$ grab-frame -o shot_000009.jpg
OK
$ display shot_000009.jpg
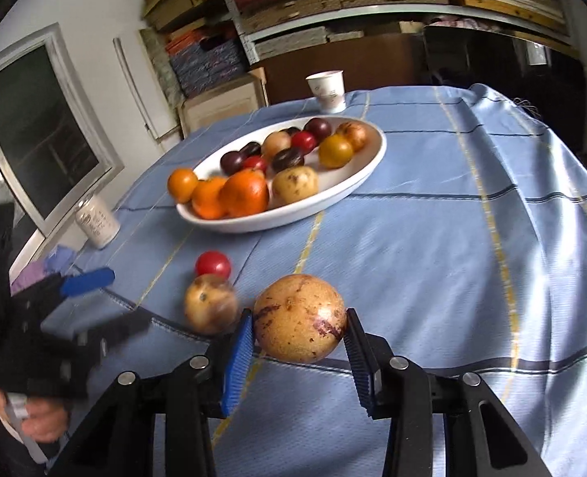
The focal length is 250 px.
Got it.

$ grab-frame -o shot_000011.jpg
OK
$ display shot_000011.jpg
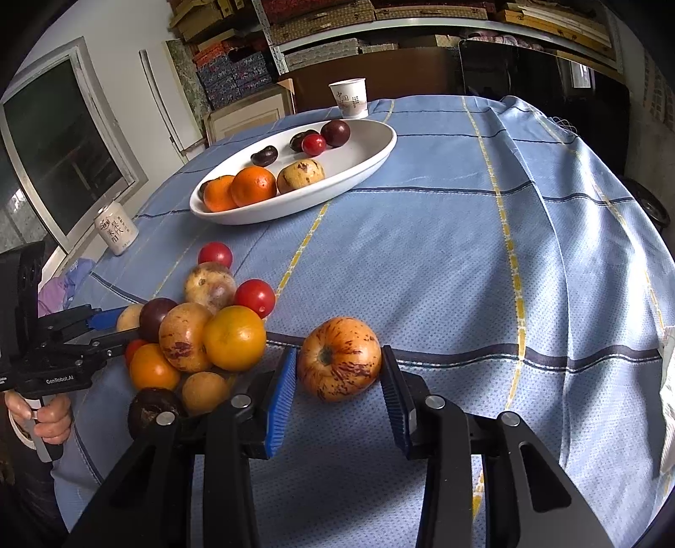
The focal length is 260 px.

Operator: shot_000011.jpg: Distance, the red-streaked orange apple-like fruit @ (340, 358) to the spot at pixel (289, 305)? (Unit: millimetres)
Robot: About 80 millimetres.
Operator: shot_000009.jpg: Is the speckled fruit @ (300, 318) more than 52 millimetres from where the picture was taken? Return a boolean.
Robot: True
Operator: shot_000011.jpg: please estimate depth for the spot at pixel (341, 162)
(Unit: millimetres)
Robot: About 291 millimetres.
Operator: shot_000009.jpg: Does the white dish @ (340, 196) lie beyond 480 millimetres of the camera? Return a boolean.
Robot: False
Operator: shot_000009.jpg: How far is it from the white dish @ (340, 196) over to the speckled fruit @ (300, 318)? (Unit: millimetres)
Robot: About 134 millimetres.
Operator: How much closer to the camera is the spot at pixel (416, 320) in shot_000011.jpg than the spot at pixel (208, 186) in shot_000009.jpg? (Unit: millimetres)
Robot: 106 millimetres.
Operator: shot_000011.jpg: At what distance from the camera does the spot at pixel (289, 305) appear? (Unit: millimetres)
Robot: About 173 millimetres.
